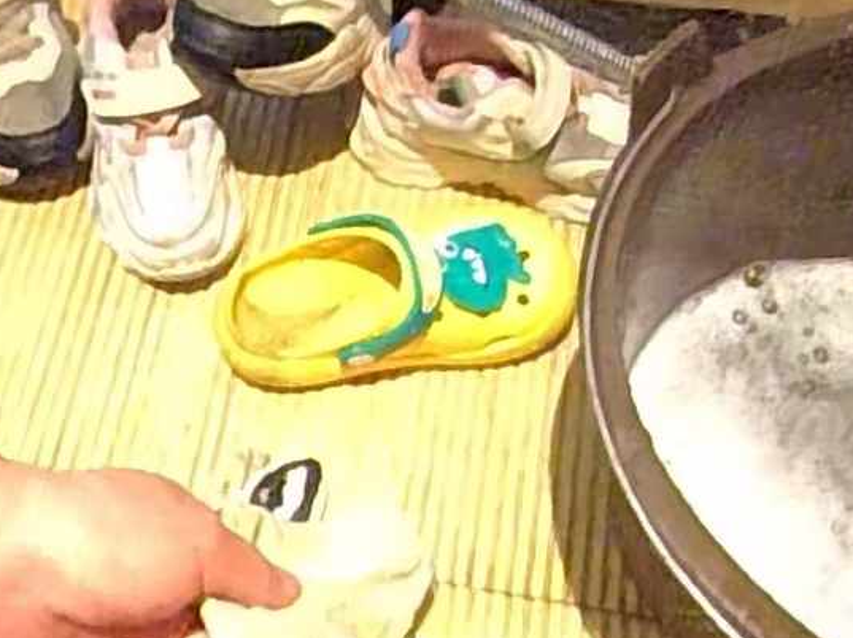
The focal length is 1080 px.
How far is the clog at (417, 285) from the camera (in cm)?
52.7
